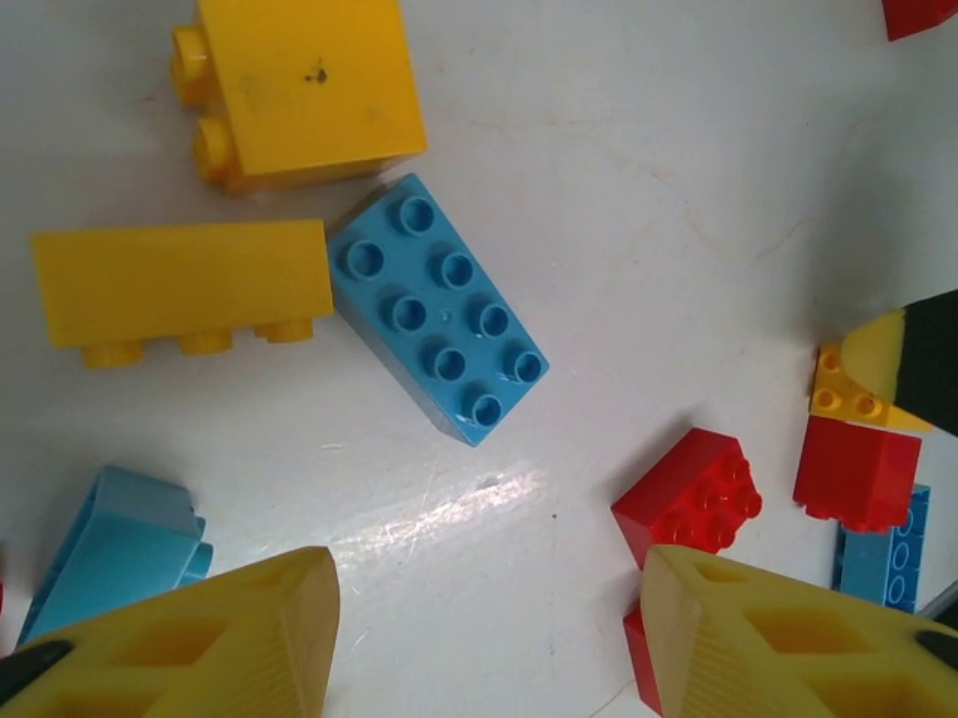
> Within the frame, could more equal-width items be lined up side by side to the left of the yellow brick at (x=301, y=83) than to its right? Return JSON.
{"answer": "no"}
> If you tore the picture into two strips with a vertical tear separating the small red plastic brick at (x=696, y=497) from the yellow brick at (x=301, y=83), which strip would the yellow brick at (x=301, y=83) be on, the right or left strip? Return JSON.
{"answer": "left"}
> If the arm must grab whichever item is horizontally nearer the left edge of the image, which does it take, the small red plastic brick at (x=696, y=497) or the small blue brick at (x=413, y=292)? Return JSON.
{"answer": "the small blue brick"}
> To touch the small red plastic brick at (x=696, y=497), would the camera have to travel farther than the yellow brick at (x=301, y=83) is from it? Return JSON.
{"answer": "yes"}
